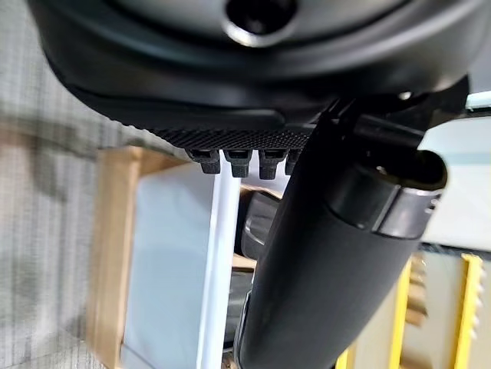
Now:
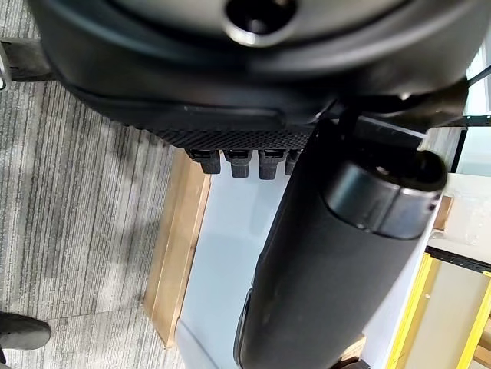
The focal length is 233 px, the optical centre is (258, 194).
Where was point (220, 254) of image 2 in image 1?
[153, 269]
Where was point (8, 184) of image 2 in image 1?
out of view
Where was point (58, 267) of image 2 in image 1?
out of view
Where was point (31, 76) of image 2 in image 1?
out of view
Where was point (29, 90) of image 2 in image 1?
out of view
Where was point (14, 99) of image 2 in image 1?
out of view
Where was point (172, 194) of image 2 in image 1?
[99, 223]
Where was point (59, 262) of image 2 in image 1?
out of view
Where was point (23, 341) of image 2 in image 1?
out of view
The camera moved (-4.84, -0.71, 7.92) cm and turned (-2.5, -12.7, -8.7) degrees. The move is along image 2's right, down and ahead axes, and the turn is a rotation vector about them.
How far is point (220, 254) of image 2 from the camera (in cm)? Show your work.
Same point in image 1: (153, 269)
Lens distortion: small
Without the rotation = (153, 269) rotated by (2.5, 12.7, 8.7) degrees = (203, 241)
Parallax in x = 203 - 220 = -17 px
Pixels from centre = 203 - 258 = -55 px
Depth = (focal length * move right - pixels from centre * move ahead) / parallax = (233 * (-4.84) - (-55) * 7.92) / (-17) = (-1127.72 - (-435.6)) / (-17) = -692.12 / (-17) = 40.7 cm
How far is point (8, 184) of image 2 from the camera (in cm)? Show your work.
Same point in image 1: out of view, so can't triangulate
Estimated depth ~ 41.7 cm
